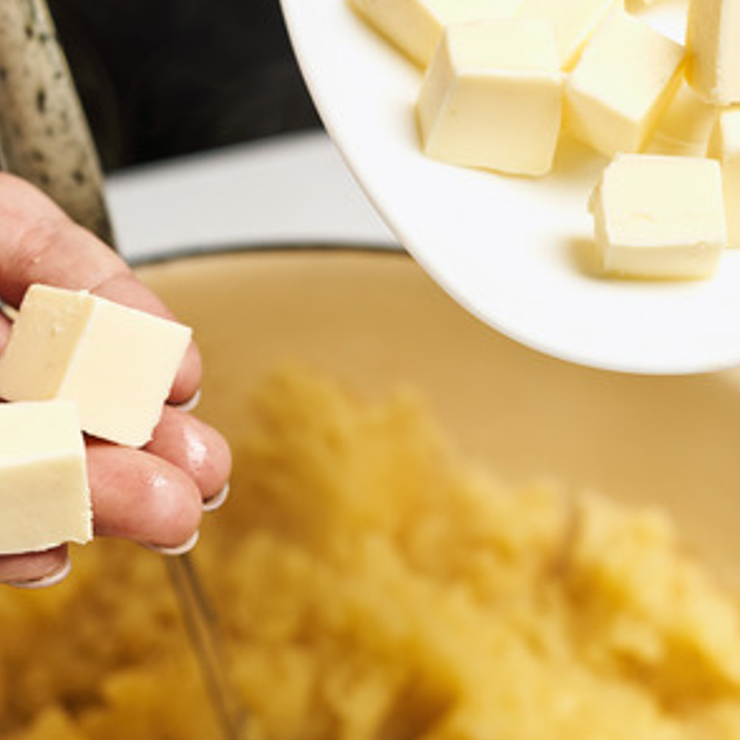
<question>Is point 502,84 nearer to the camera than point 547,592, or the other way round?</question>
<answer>point 502,84</answer>
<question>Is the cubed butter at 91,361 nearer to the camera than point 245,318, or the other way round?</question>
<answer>the cubed butter at 91,361</answer>
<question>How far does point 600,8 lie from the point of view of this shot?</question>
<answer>~36.4 centimeters</answer>
